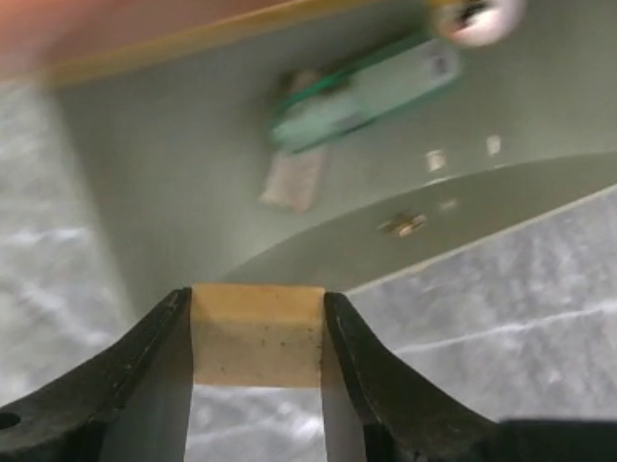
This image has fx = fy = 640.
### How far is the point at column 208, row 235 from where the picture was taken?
Around 11.1 in.

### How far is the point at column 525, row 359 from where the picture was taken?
Around 14.0 in.

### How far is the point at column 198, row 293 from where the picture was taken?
Around 5.5 in.

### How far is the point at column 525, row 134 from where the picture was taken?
Around 11.2 in.

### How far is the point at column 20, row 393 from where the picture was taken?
Around 10.9 in.

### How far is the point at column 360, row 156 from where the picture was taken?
Around 11.7 in.

